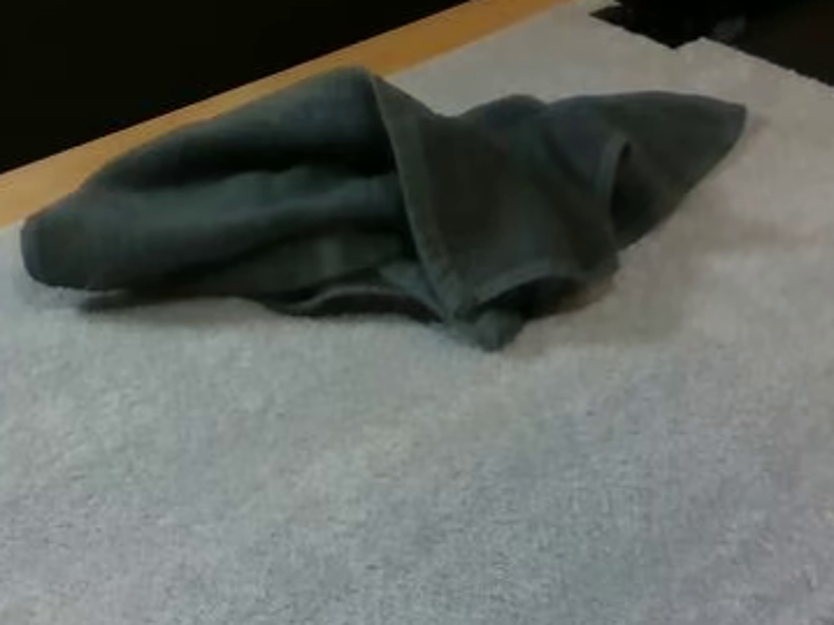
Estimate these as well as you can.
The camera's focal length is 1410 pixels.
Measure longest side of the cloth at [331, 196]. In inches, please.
Approx. 10.6 in.

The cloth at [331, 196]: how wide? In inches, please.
Approx. 3.9 in.

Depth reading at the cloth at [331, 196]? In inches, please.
Approx. 25.0 in.

